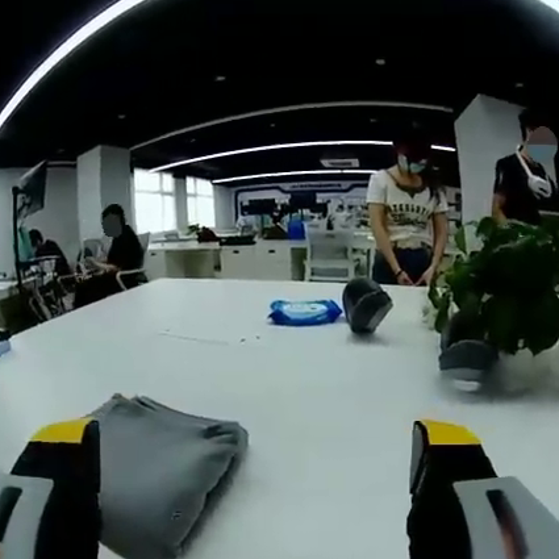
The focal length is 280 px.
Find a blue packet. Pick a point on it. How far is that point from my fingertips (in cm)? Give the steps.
Where the fingertips would meet: pixel (269, 414), depth: about 12.8 cm
Blue packet: pixel (287, 312), depth: about 67.5 cm
Ahead = object depth - fingertip depth = 67.5 - 12.8 = 54.7 cm
Right of the fingertips: about 8.9 cm
Down from the fingertips: about -2.7 cm
Straight-line distance = sqrt(ahead^2 + right^2 + down^2) = sqrt(54.7^2 + 8.9^2 + (-2.7)^2) = 55.5 cm
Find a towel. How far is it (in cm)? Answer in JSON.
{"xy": [170, 459], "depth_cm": 23.1}
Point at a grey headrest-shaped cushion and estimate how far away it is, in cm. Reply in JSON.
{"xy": [368, 303], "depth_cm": 52.9}
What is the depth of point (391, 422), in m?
0.300
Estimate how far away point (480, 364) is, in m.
0.299
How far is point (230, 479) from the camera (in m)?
0.242
